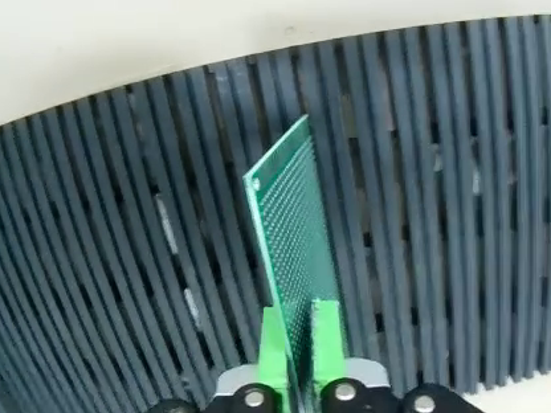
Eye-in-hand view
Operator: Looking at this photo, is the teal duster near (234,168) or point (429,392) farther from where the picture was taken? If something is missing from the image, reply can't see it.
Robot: can't see it
Operator: What depth would a depth sensor at the camera report for point (219,29) in centimeters? No need to be exact.
Robot: 18 centimeters
Operator: Locate the upright board with one point. If something is missing from the image, reply can't see it.
Robot: (292,221)
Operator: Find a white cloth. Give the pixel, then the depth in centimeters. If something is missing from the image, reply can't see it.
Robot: can't see it
